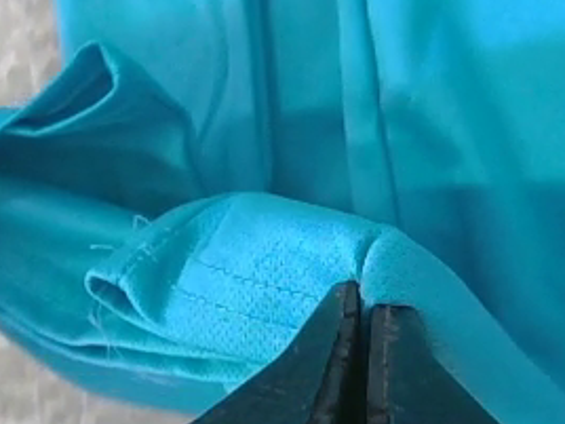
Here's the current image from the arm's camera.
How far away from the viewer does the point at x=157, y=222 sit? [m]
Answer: 0.19 m.
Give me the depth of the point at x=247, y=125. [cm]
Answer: 29 cm.
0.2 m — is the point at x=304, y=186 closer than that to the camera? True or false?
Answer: False.
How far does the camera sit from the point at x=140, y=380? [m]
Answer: 0.20 m.
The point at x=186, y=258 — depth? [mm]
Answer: 184 mm.
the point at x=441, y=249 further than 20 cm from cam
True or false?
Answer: True.
